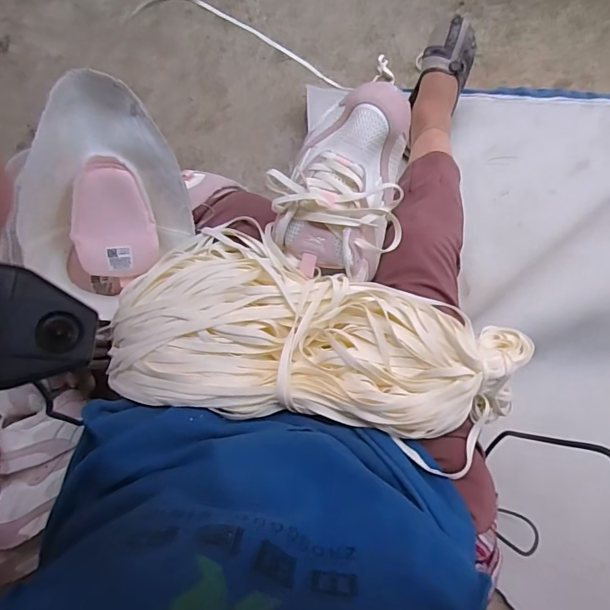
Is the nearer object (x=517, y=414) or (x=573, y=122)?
(x=517, y=414)

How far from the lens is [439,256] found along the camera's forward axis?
0.509m

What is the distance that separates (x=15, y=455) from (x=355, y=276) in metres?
0.549

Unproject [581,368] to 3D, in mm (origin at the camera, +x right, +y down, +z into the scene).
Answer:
(469, 107, 765)

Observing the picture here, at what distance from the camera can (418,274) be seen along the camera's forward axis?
496 mm

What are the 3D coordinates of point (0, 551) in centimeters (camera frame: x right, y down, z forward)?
(-40.3, 32.7, 59.6)

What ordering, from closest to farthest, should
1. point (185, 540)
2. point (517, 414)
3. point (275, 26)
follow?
point (185, 540) → point (517, 414) → point (275, 26)

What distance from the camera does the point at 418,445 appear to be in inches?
16.60

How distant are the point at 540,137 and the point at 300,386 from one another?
2.429 ft

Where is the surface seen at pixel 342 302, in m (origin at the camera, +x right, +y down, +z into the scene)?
(0.038, -0.003, 0.459)

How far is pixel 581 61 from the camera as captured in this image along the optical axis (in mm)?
897

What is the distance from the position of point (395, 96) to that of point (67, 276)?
0.401 meters

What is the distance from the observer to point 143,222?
1.556ft

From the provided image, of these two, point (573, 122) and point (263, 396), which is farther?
point (573, 122)

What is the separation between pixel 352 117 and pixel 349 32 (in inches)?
23.38

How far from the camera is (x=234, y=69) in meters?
0.941

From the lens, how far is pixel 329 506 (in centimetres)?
32.7

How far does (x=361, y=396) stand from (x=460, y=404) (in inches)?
3.54

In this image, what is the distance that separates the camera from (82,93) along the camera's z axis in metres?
0.413

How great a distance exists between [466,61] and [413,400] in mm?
630

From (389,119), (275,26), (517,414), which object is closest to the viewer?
(389,119)

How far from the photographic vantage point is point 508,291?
2.479 ft

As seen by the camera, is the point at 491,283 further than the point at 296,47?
No
